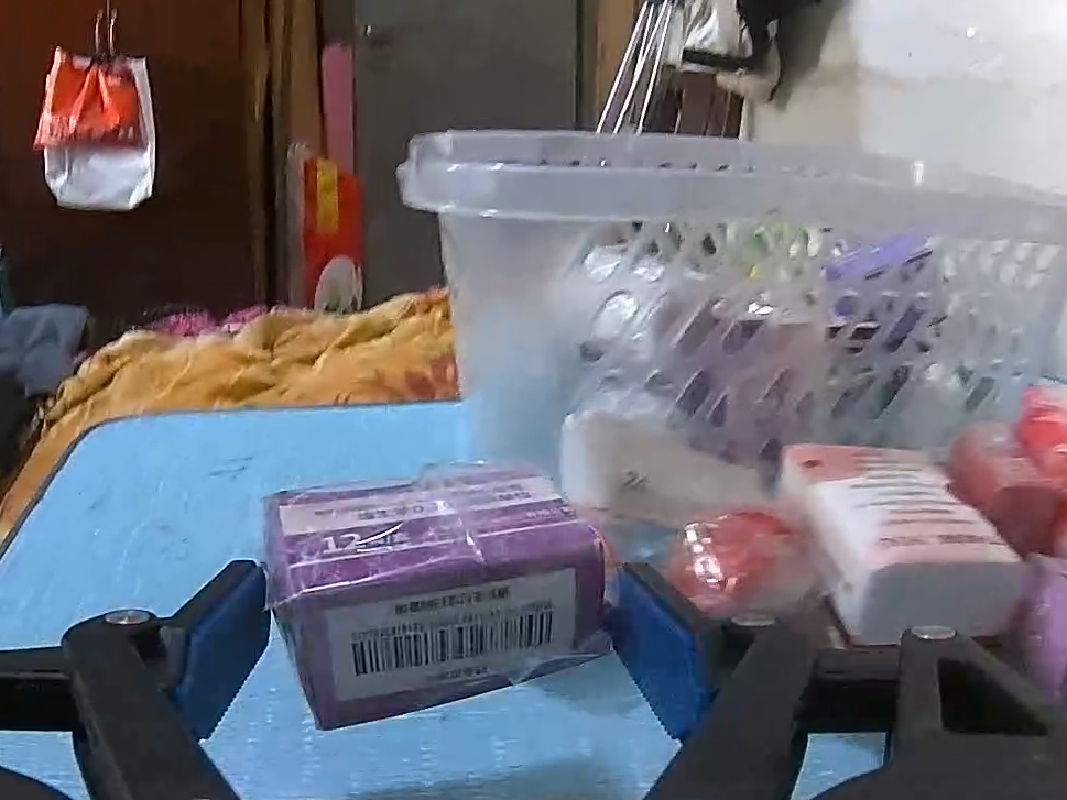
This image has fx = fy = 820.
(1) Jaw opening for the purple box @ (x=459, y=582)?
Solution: 5.7 centimeters
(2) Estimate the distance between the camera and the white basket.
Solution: 25.0 centimeters
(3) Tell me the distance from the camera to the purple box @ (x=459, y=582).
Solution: 13.7 centimeters
